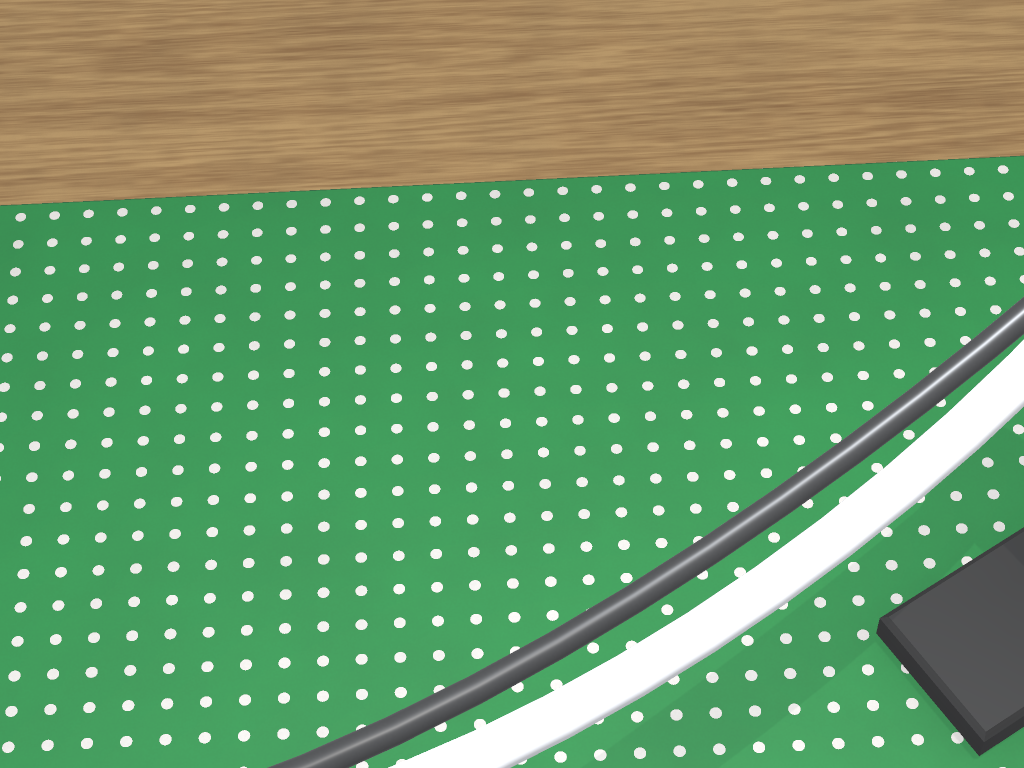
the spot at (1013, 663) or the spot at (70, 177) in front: spot at (1013, 663)
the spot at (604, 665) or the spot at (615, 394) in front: spot at (604, 665)
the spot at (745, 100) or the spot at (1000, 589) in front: spot at (1000, 589)
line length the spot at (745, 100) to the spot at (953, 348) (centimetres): 100.5
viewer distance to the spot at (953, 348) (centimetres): 83.2
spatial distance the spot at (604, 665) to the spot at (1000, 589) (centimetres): 22.2
